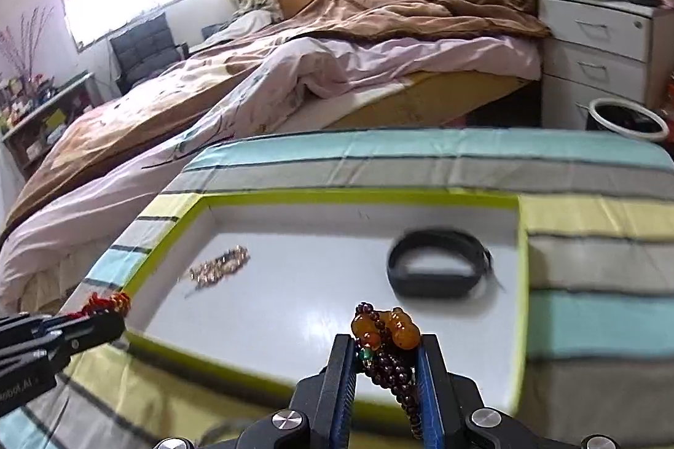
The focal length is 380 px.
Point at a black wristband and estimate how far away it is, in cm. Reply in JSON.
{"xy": [407, 284], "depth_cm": 22.8}
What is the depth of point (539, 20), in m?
0.988
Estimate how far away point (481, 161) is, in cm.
33.3
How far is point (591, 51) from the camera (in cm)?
91.6
